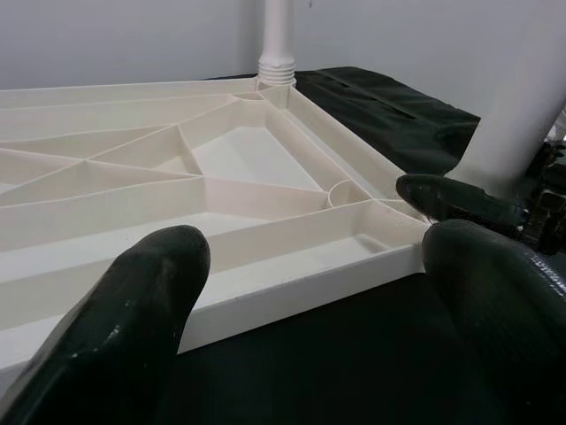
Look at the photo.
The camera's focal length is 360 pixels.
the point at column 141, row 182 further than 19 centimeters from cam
Yes
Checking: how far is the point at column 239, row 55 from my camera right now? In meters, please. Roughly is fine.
About 0.57 meters
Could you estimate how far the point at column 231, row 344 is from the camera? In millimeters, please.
About 209 millimeters
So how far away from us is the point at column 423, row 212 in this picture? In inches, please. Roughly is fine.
About 10 inches
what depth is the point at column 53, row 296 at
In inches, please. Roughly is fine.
About 8 inches
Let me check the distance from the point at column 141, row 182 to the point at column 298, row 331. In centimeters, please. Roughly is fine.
About 17 centimeters
